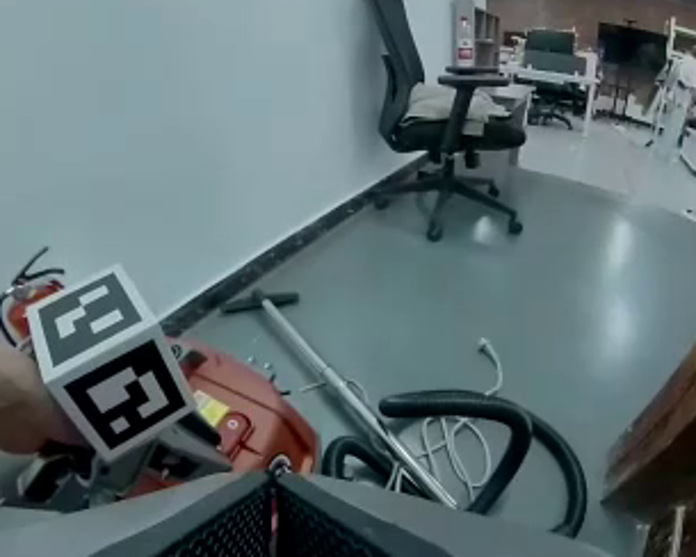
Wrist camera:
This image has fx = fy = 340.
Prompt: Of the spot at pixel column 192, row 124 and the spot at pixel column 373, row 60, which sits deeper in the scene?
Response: The spot at pixel column 373, row 60.

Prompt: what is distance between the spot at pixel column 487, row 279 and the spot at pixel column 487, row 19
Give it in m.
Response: 2.19 metres.

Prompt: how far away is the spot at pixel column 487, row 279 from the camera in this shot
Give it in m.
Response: 1.26 metres.

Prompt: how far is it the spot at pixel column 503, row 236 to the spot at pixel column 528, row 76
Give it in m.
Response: 4.26 metres.

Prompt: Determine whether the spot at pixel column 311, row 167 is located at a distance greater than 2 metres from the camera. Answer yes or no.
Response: No.

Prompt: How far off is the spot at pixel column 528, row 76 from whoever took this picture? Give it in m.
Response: 4.35 metres.

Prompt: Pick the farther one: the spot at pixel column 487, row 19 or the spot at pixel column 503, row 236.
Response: The spot at pixel column 487, row 19.

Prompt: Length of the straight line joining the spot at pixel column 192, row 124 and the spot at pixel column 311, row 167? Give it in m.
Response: 0.55 metres.

